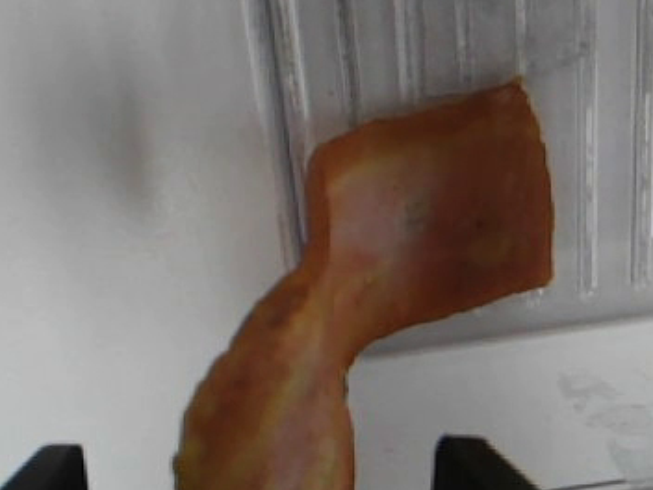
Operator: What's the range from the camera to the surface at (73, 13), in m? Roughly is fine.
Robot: 0.16 meters
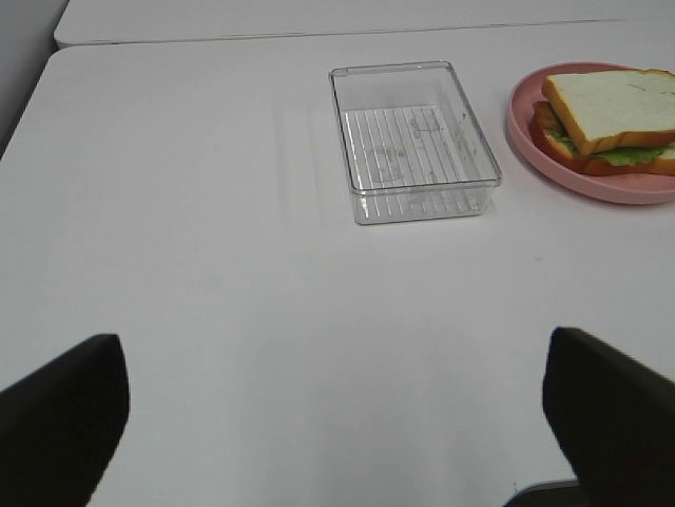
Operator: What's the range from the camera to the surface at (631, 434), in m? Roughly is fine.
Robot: 0.09 meters
